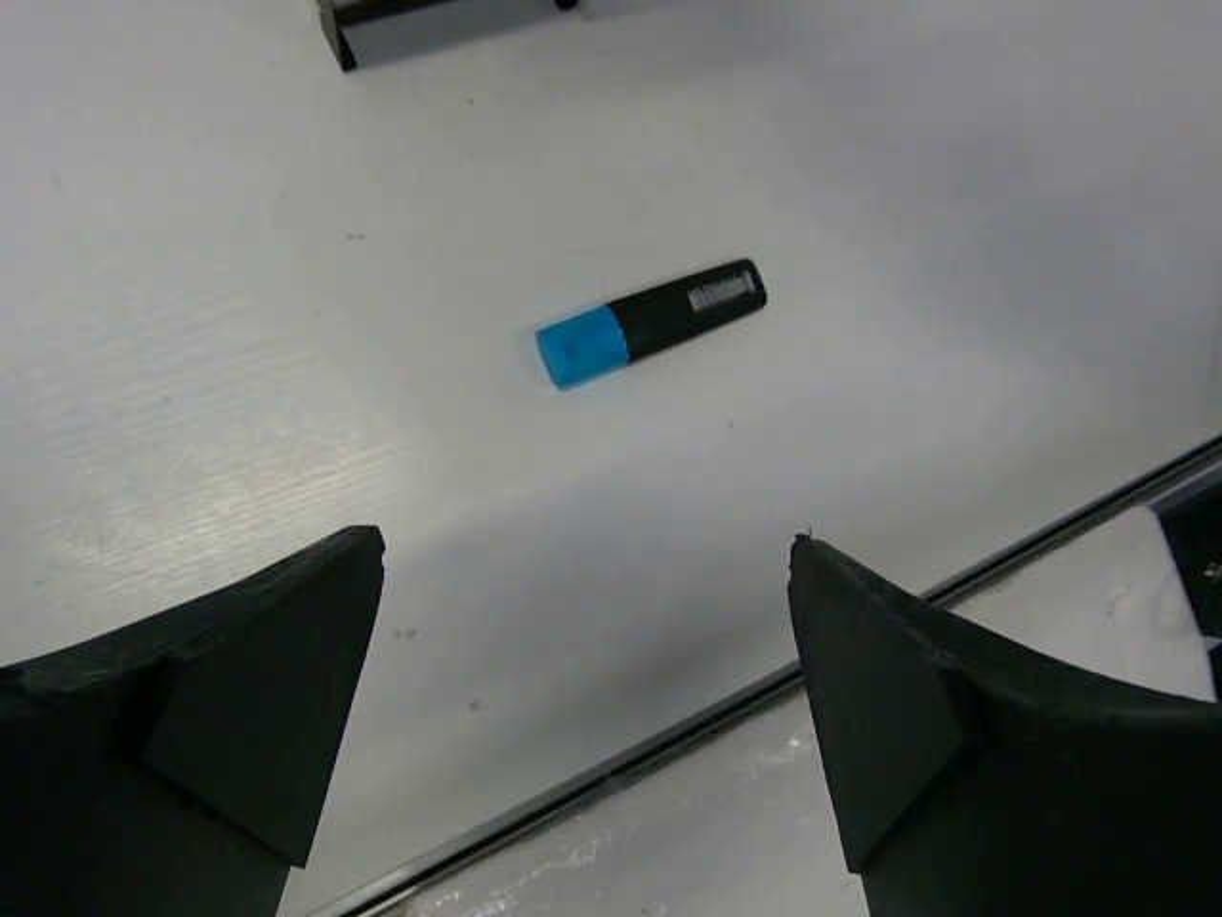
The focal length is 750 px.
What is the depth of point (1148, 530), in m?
0.39
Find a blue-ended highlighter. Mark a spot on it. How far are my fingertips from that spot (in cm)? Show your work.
Where the fingertips would meet: pixel (580, 549), depth ≈ 14.9 cm
Blue-ended highlighter: pixel (638, 325), depth ≈ 31.0 cm
Ahead = object depth - fingertip depth = 31.0 - 14.9 = 16.1 cm
Right of the fingertips ≈ 1.7 cm
Down from the fingertips ≈ -7.4 cm
Distance = √(ahead² + right² + down²) = √(16.1² + 1.7² + (-7.4)²) = 17.8 cm
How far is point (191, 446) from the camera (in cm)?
28.0
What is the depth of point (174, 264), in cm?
28.2
